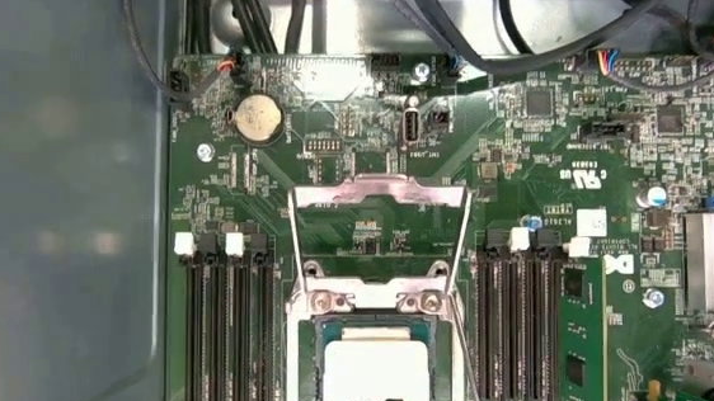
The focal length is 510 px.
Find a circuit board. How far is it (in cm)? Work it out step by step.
Pixel: (578, 174)
Endpoints: (166, 274), (687, 289)
Apparent size = √((687 − 166)² + (289 − 274)²) = 521 px
True size ≈ 22.6 cm
Distance = focal length × true size / apparent size = 510 × 22.6 / 521 = 22.1 cm
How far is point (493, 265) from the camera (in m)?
0.215
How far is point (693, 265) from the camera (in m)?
0.212
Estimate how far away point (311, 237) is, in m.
0.219
